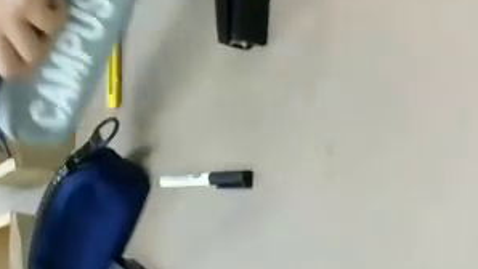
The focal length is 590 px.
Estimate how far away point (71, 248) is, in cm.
65.8
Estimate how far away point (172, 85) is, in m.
0.611
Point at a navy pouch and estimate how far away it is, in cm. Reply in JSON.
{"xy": [93, 199], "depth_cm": 61.9}
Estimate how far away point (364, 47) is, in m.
0.391
